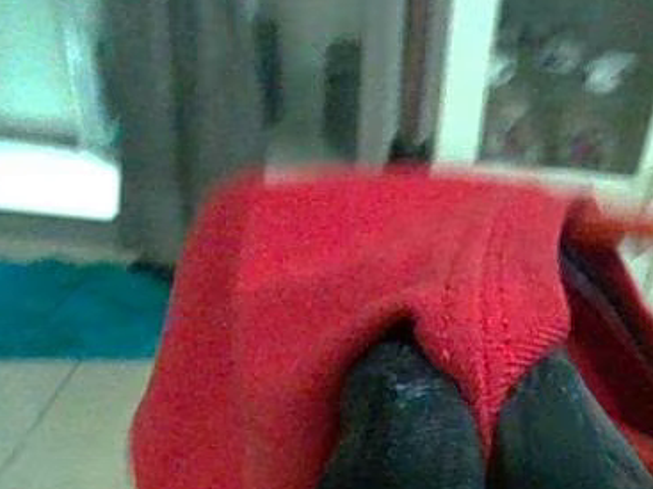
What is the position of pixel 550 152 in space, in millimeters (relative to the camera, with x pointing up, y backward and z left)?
(136, -1048, -330)

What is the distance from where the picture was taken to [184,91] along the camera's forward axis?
4.223 ft

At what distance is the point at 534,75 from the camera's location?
3.286ft

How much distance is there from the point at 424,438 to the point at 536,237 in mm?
39

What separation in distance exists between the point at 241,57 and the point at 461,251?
121.6 centimetres

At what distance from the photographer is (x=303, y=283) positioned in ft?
0.355

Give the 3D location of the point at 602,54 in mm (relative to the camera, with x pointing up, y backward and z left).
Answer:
(260, -973, -377)

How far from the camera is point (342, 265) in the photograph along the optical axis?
4.23 inches

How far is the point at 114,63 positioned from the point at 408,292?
4.231 ft

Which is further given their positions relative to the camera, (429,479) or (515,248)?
(515,248)

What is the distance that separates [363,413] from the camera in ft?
0.216

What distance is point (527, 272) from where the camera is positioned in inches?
3.20

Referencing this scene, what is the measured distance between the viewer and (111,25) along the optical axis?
4.115 feet

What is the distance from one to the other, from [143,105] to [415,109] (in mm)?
897

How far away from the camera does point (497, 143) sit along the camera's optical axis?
1058 millimetres

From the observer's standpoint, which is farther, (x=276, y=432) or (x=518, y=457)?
(x=276, y=432)

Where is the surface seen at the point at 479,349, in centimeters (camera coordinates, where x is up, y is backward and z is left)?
(-1.0, -6.9, -1.5)

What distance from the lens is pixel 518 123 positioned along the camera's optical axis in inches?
40.83

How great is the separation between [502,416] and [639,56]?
1.024 m
